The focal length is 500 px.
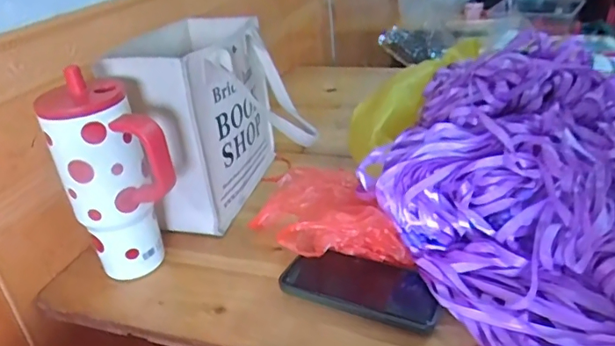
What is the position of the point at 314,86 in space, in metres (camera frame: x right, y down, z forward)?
(0.015, -0.195, 1.129)

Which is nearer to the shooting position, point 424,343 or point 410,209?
point 424,343

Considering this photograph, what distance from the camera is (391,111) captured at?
71.7 cm

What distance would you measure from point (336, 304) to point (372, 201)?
0.404ft

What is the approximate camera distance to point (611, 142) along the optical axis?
0.559 meters

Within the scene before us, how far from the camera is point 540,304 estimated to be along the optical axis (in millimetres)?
443

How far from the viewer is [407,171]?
546mm

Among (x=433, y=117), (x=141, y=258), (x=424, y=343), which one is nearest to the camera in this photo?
(x=424, y=343)

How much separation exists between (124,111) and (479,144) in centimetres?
37.7

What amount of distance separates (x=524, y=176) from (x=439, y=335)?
18.1 centimetres

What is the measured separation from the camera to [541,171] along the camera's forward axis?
0.502 m

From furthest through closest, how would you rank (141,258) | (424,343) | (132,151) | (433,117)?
(433,117)
(141,258)
(132,151)
(424,343)

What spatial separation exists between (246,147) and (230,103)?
0.076m

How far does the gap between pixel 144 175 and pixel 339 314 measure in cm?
25.1

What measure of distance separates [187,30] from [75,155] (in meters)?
0.328

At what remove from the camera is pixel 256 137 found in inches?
28.11

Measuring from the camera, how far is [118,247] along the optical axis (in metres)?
0.556

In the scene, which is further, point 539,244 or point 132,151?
point 132,151

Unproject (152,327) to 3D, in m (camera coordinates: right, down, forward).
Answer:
(-0.158, 0.158, 0.511)

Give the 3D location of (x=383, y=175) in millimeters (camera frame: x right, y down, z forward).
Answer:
(84, 2, 554)

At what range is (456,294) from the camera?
0.480 metres

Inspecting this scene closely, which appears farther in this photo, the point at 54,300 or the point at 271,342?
the point at 54,300

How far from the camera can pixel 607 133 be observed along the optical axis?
57.3 cm
